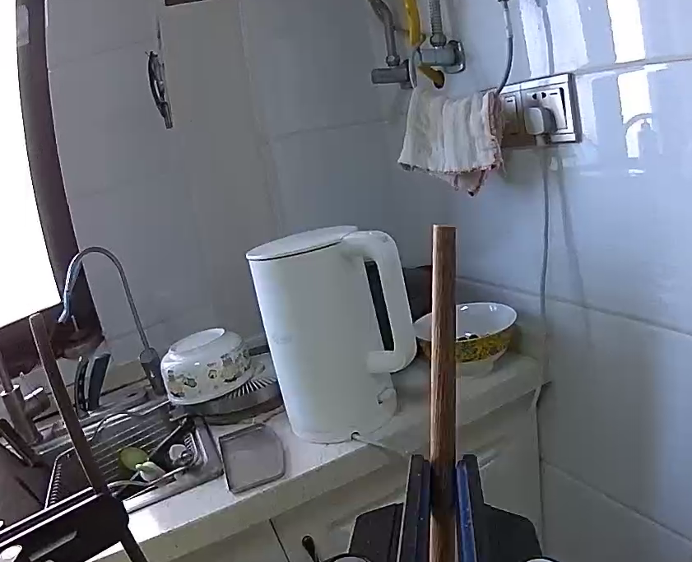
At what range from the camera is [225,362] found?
746 millimetres

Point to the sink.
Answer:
(139,463)

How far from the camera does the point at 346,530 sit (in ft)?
2.109

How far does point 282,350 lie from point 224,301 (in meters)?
0.396

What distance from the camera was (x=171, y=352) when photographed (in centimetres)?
76.3

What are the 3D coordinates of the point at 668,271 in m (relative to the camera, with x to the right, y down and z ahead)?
(0.355, -0.020, 0.484)

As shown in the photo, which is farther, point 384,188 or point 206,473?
point 384,188

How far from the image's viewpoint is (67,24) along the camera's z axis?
0.848 meters

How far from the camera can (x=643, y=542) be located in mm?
590

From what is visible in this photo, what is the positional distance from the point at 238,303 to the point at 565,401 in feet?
2.064

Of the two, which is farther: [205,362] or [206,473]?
[205,362]

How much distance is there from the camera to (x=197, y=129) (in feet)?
2.987

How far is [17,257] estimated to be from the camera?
3.383 ft

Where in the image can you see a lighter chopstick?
(441, 381)

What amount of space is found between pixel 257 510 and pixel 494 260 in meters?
0.508

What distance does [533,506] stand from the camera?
31.30 inches

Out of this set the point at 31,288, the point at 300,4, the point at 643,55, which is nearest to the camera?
the point at 643,55

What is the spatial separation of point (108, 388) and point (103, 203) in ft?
1.271

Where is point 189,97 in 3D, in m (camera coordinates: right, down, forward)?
(-0.306, -0.351, 0.895)
